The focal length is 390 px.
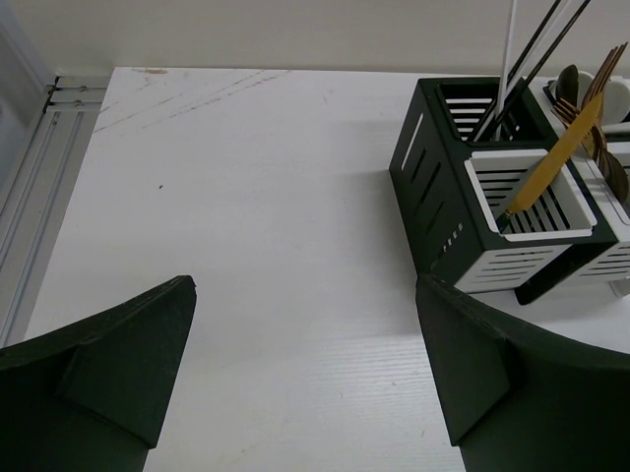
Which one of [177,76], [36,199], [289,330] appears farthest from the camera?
[177,76]

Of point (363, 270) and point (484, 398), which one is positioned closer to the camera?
point (484, 398)

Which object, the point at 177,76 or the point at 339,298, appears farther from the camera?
the point at 177,76

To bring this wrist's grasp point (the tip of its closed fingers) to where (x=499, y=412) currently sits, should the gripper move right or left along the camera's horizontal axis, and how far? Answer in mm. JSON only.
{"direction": "right", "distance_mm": 44}

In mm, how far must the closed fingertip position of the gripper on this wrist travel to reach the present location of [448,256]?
210

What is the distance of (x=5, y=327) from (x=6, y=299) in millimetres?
30

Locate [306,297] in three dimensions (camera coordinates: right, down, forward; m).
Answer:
(-0.011, 0.055, 0.379)

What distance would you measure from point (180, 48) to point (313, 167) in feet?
0.847

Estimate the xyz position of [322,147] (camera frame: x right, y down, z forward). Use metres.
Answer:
(0.006, -0.117, 0.483)

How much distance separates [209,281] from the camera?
0.380 metres

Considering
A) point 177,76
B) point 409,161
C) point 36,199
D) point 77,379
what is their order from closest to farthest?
point 77,379, point 409,161, point 36,199, point 177,76

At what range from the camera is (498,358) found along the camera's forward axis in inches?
3.18

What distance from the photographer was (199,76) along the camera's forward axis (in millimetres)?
537

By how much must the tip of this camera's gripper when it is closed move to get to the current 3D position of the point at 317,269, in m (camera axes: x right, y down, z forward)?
(0.005, 0.013, 0.246)

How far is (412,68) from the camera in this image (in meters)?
0.573

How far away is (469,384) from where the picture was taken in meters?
0.097

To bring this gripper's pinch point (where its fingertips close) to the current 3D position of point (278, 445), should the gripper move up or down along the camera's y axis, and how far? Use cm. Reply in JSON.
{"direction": "down", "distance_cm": 15.0}

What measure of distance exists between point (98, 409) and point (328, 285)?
30.8 cm

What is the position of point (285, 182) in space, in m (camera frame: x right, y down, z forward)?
(-0.037, -0.069, 0.451)

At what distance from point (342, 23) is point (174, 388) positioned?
18.80 inches

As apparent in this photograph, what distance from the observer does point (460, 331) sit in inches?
4.03

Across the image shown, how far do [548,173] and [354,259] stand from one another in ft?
0.628

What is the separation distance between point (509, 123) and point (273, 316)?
0.293 meters

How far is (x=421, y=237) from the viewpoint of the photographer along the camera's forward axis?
0.380 m

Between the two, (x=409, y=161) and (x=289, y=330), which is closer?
(x=289, y=330)

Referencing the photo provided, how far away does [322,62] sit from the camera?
553 millimetres

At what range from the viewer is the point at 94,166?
0.444 m
